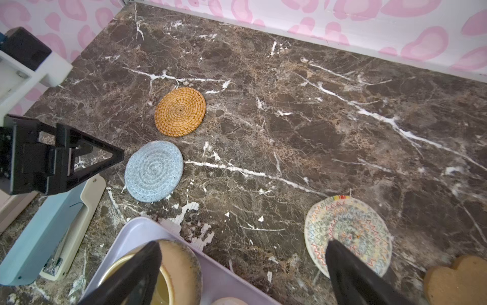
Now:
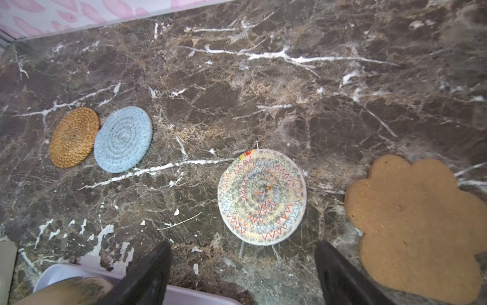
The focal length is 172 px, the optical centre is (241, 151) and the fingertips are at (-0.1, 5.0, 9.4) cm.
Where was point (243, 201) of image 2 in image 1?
[329, 238]
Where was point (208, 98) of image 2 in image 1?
[312, 131]
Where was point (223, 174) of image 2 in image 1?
[314, 205]
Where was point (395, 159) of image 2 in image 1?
[483, 264]
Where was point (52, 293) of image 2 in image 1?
[172, 250]
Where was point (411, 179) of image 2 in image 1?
out of view
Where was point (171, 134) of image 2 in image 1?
[270, 147]
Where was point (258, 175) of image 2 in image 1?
[348, 220]
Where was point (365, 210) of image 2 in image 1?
[445, 296]
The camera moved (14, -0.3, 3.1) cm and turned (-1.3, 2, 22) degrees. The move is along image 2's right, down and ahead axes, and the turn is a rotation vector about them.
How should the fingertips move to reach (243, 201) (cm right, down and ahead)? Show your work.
Match in image 1: (329, 238)
Lens distortion: small
Without the rotation = (329, 238) rotated by (1.3, -2, -22) degrees = (345, 195)
Shift in x = 345 − 243 = 102 px
Pixels from centre = 345 − 241 = 104 px
Depth = (focal length × move right − pixels from centre × move ahead) ÷ shift = (172 × 14 − 104 × 3.1) ÷ 102 = (2408 − 322.4) ÷ 102 = 2085.6 ÷ 102 = 20.4 cm
Right of the camera ≈ 0.2 cm
Down from the camera ≈ 5.6 cm
From the fingertips = (right, down, depth) − fingertips = (0.2, 5.6, 20.4) − (-0.1, 5.0, 9.4) = (0.3, 0.6, 11.0) cm
Would the fingertips close on that exact spot? no
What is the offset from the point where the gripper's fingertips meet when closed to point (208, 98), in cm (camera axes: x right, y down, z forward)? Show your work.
Match in image 1: (312, 131)
Lens distortion: small
Without the rotation = (312, 131) rotated by (1.3, -2, -22) degrees = (292, 104)
Shift in x = 292 − 208 = 84 px
Pixels from centre = 292 − 241 = 51 px
Depth = (focal length × move right − pixels from centre × move ahead) ÷ shift = (172 × 14 − 51 × 3.1) ÷ 84 = (2408 − 158.1) ÷ 84 = 2249.9 ÷ 84 = 26.8 cm
Right of the camera ≈ -5.1 cm
Down from the camera ≈ -7.8 cm
From the fingertips = (right, down, depth) − fingertips = (-5.1, -7.8, 26.8) − (-0.1, 5.0, 9.4) = (-5.0, -12.8, 17.4) cm
Would the fingertips close on that exact spot? no
